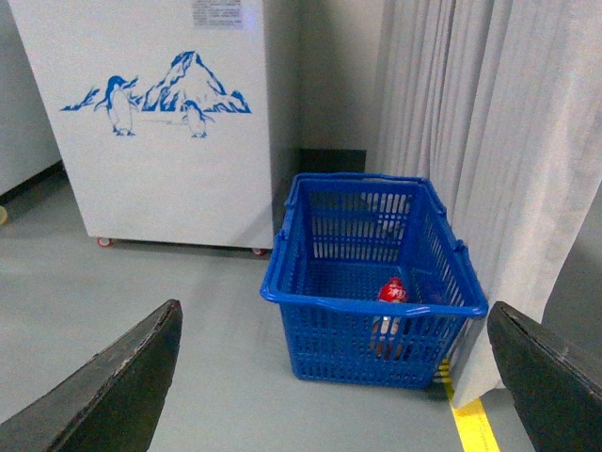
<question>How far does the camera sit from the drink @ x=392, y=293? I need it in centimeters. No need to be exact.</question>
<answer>I'd say 78 cm.</answer>
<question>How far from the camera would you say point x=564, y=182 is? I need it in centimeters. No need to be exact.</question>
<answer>40 cm, roughly.</answer>
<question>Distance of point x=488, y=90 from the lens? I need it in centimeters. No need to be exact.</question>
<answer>About 50 cm from the camera.</answer>
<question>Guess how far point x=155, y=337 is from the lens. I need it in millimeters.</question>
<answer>Point x=155, y=337 sits about 83 mm away.</answer>
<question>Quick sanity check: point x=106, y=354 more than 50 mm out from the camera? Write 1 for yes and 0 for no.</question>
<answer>1</answer>
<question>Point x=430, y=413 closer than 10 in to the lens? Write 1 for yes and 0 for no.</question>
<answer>0</answer>
